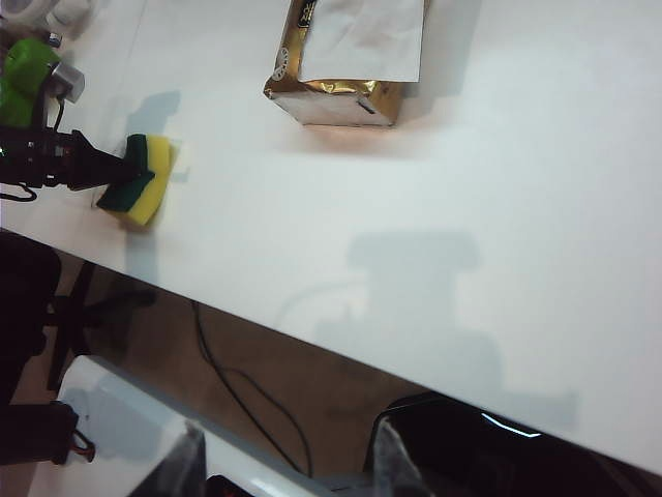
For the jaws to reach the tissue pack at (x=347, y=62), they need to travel 0 in right, 1 in up and 11 in forward.
